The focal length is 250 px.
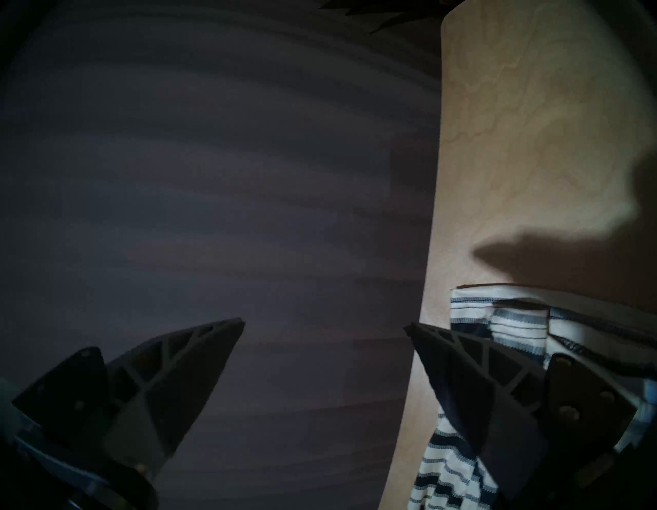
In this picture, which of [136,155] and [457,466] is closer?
[457,466]

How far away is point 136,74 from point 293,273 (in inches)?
27.10

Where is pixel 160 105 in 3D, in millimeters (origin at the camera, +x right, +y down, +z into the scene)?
(-421, -377, 561)

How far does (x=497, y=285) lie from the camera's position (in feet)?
0.610

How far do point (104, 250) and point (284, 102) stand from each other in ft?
2.022

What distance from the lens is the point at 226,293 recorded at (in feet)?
2.192

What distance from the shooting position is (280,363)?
74.7cm

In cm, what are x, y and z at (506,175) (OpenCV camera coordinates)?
(14.9, -6.3, 18.7)

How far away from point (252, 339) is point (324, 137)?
62.2cm

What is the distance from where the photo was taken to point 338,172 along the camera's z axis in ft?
2.425

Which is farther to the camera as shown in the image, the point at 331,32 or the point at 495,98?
the point at 331,32

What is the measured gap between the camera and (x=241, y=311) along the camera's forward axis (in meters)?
0.688

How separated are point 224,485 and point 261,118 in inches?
47.29

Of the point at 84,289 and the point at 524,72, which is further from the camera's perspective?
the point at 84,289

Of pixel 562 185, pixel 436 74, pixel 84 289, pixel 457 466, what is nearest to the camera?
pixel 562 185

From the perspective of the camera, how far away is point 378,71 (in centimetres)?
74.3

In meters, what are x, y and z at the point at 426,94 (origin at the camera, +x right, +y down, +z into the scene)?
(0.360, -0.557, 0.814)

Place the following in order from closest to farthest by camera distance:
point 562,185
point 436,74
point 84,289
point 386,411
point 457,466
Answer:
point 562,185 → point 457,466 → point 84,289 → point 436,74 → point 386,411

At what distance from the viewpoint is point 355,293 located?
0.807m

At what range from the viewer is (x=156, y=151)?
573 mm

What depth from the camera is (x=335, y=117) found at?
0.716 m

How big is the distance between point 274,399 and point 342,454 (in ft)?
1.300

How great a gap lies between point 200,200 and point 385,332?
0.720 m
